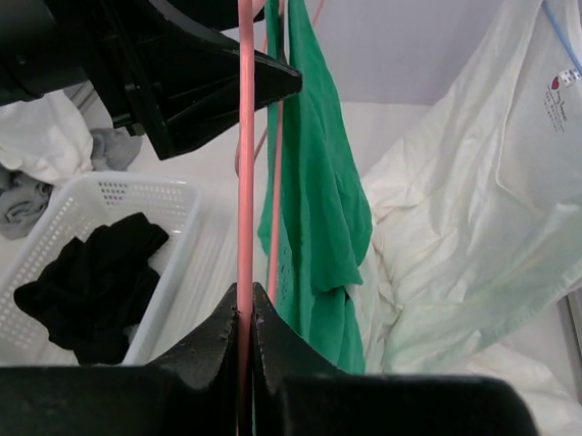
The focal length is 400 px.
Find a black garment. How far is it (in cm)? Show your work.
Position in the image: (95, 292)
Opposite edges: (52, 340), (166, 233)
Apparent span = sqrt((166 - 52)^2 + (340 - 233)^2) = 156 px
True span: about 23.8 cm
Distance from the camera = focal length * true span / apparent span = 400 * 23.8 / 156 = 61.0 cm
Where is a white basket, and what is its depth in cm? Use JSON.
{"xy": [4, 336], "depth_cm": 58.3}
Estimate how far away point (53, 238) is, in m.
0.659
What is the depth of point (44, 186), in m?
0.793
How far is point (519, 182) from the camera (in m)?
0.435
